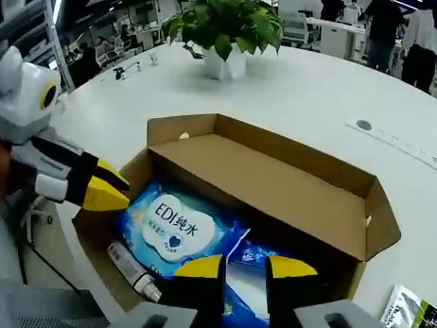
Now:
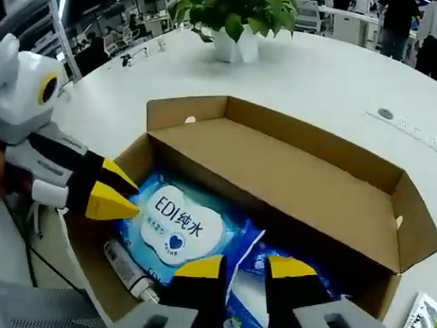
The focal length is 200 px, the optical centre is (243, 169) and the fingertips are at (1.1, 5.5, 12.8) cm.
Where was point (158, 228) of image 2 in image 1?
[158, 230]
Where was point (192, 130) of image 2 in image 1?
[186, 145]
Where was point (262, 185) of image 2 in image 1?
[248, 192]
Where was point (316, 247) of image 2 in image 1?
[293, 241]
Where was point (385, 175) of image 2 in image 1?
[359, 182]
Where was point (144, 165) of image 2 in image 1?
[144, 177]
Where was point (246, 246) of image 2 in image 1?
[235, 242]
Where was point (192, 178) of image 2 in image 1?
[187, 186]
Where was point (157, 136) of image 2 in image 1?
[156, 150]
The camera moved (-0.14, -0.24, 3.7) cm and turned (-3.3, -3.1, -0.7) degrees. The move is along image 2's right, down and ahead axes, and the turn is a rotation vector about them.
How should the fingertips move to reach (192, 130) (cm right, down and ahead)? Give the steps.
Match in image 1: (186, 145)
Lens distortion: small
With the camera's turn undone = (186, 145) rotated by (3.3, 3.1, 0.7) degrees = (197, 133)
Parallax in x = 197 - 192 = 5 px, too small to triangulate
Depth ~ 25.4 cm
Right of the camera ~ -6.8 cm
Down from the camera ~ -5.1 cm
Offset = (right, down, depth) - fingertips = (-6.8, -5.1, 25.4) - (1.1, 5.5, 12.8) = (-7.9, -10.6, 12.6) cm
Between the fingers? no
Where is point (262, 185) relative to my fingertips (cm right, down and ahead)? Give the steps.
Match in image 1: (248, 192)
Lens distortion: small
With the camera's turn undone = (248, 192) rotated by (3.3, 3.1, 0.7) degrees = (259, 181)
Parallax in y = 181 - 185 = -4 px, too small to triangulate
Depth ~ 16.9 cm
Right of the camera = (x - centre x) * depth / focal length = (262 - 243) * 16.9 / 200 = 1.6 cm
Down from the camera = (y - centre y) * depth / focal length = (185 - 169) * 16.9 / 200 = 1.4 cm
Offset = (right, down, depth) - fingertips = (1.6, 1.4, 16.9) - (1.1, 5.5, 12.8) = (0.5, -4.1, 4.1) cm
Between the fingers? no
